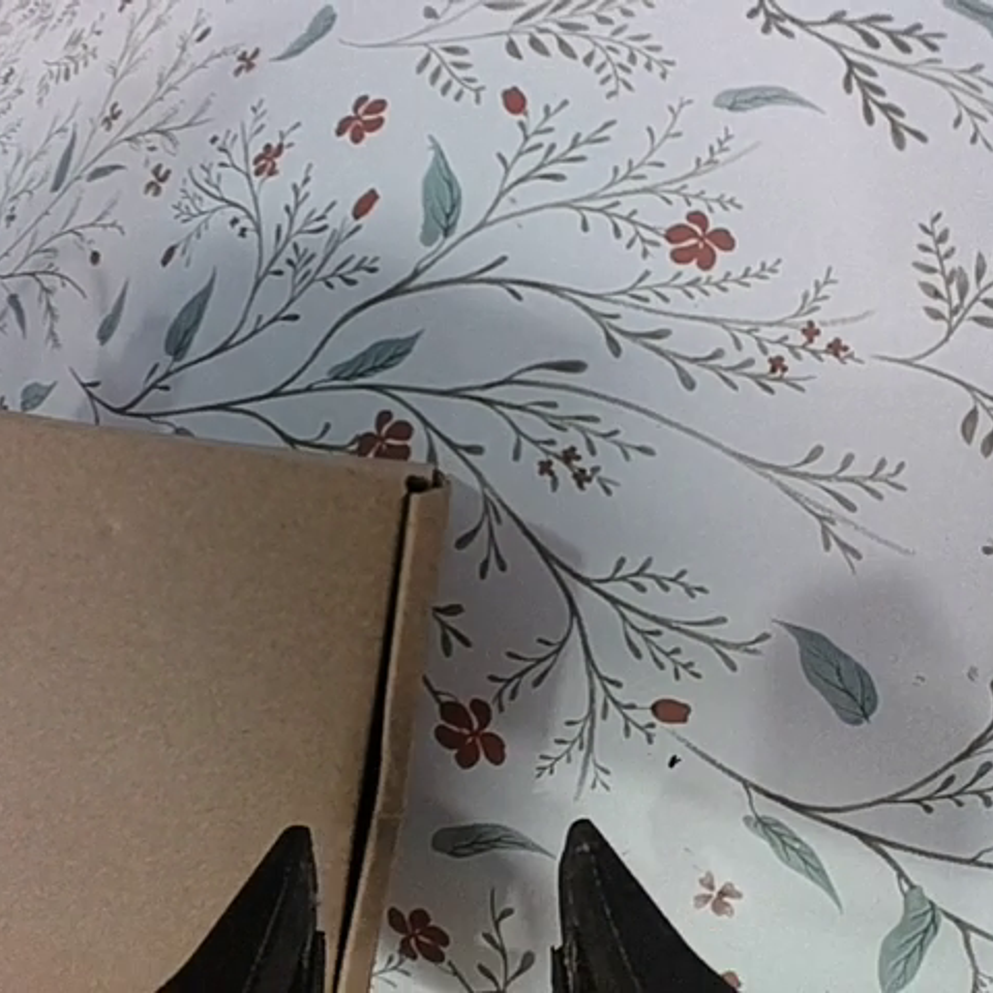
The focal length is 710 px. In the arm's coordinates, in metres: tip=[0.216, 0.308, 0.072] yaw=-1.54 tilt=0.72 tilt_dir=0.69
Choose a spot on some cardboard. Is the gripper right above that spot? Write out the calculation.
Cardboard: at (168, 632)
Spot straight below the gripper: (567, 754)
Gap right in the image ≈ -0.039 m
Gap up in the image ≈ 0.032 m
Image right, in the arm's axes = (cos(yaw), sin(yaw)) = (cos(-1.54), sin(-1.54)) = (0.031, -1.000)
Image up, in the arm's axes = (-sin(yaw), cos(yaw)) = (1.000, 0.031)
Move = gap right · image right + gap up · image up = -0.039 · (0.031, -1.000) + 0.032 · (1.000, 0.031) = (0.031, 0.040) m
Goal = tip + move = (0.216, 0.308) + (0.031, 0.040) = (0.247, 0.348) m
Length of the move = √(0.031² + 0.040²) = 0.051 m
Lined up (within 0.02 m)? 0.051 ≥ 0.02, so no
